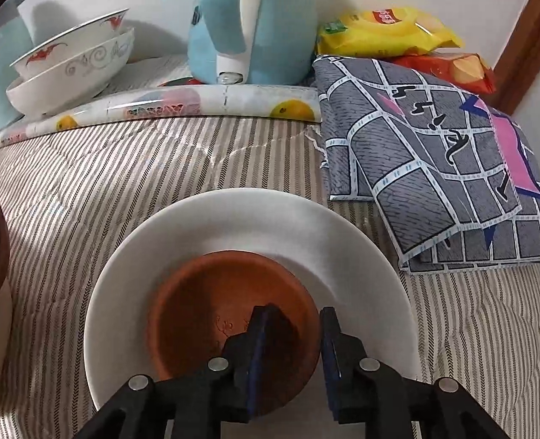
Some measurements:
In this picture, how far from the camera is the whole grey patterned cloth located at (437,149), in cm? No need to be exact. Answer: The camera is 17cm from the whole grey patterned cloth located at (437,149).
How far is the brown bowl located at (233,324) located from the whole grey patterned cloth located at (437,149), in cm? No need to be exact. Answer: Best guess: 19cm.
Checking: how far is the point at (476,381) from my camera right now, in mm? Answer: Maybe 113mm.
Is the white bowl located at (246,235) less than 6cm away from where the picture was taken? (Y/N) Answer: N
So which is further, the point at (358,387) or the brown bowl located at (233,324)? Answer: The brown bowl located at (233,324) is deeper.
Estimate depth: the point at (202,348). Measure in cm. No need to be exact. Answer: Roughly 10cm.
